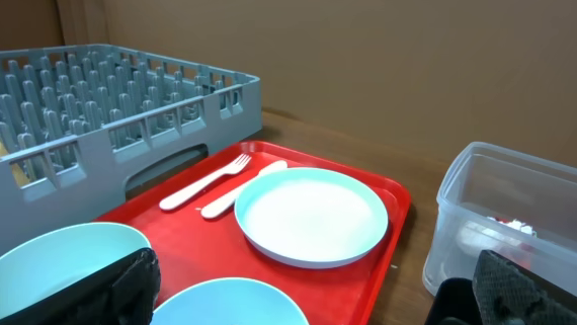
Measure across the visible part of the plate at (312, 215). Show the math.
Physical size ≈ 17.9 cm
Opposite edges: (236, 218), (387, 218)
Apparent size = 387 − 236 = 151 px
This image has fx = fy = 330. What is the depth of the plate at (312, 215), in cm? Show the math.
Distance from the camera = focal length × physical size ÷ apparent size = 330 × 17.9 ÷ 151 = 39.1 cm
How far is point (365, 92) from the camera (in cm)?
62.8
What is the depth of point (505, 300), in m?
0.08
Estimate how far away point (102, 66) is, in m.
0.71
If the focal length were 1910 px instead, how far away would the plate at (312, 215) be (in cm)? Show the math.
Distance from the camera = focal length × physical size ÷ apparent size = 1910 × 17.9 ÷ 151 = 226.4 cm
